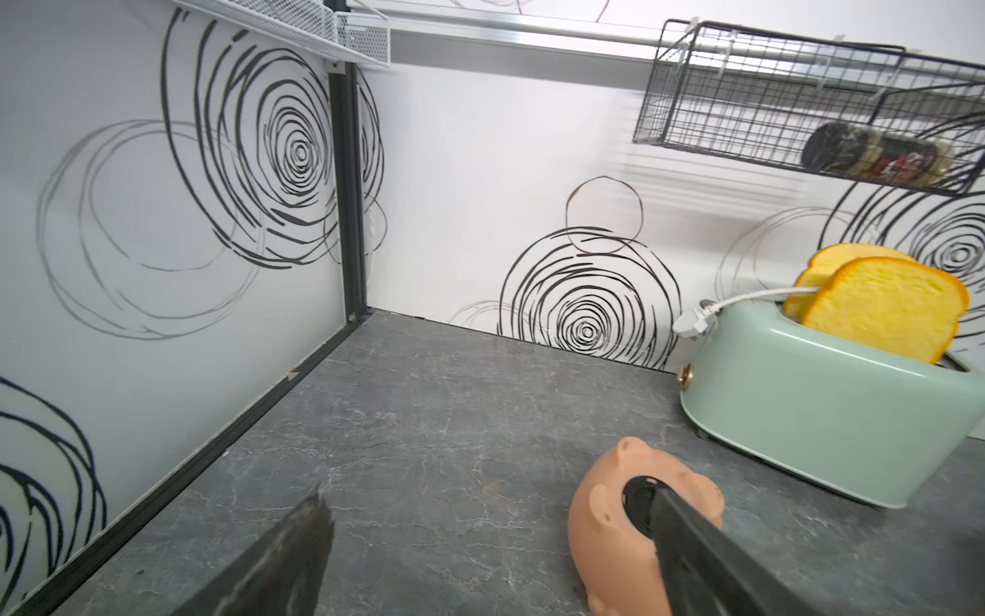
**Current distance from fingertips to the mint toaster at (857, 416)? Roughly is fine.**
Roughly 0.44 m

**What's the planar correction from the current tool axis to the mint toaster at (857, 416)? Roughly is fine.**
Right 0.37 m and down 0.15 m

